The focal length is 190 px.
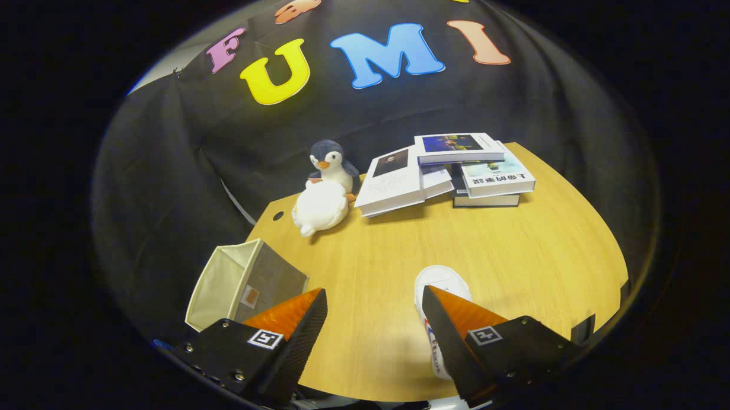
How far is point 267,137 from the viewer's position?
0.752 m

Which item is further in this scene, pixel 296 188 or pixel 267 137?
pixel 296 188

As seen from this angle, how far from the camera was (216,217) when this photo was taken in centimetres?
86.7

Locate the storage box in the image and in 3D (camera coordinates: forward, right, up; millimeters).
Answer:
[244,282], at (250, -201, -141)

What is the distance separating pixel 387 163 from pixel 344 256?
13.28 inches

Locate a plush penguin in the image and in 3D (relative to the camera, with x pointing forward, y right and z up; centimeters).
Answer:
[327, 193], at (51.8, -10.2, 3.6)

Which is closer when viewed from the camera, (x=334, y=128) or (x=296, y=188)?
(x=334, y=128)

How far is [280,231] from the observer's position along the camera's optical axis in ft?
2.203

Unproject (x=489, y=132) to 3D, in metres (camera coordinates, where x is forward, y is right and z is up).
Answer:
(0.645, 0.517, 0.362)

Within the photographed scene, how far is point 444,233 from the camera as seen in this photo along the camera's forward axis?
0.389 m

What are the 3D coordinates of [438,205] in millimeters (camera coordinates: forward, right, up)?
(460, 182, -1)

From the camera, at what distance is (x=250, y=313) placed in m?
0.229

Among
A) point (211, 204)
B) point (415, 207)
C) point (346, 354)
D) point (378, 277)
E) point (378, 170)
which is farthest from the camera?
point (211, 204)

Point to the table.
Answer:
[522,249]

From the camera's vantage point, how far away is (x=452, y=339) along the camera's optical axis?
0.071 metres

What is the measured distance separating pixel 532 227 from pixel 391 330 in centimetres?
36.8

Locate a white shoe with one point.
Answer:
(442, 285)

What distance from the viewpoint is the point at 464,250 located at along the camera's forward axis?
13.20 inches

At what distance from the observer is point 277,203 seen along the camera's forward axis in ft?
2.907

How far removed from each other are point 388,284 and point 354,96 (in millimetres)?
710

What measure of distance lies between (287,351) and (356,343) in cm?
28.6
